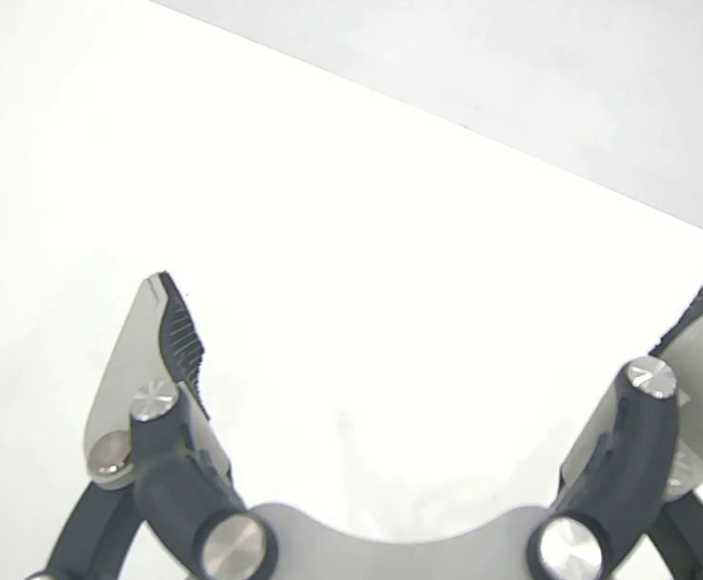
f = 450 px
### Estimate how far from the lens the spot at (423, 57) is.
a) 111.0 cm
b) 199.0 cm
a)

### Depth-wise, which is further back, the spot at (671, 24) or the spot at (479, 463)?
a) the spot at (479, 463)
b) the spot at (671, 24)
b)

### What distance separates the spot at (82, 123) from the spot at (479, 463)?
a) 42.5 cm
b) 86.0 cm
a)

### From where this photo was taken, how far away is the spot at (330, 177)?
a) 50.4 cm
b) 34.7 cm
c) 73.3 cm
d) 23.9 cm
b)

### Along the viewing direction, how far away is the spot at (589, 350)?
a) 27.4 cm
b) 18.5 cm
a)

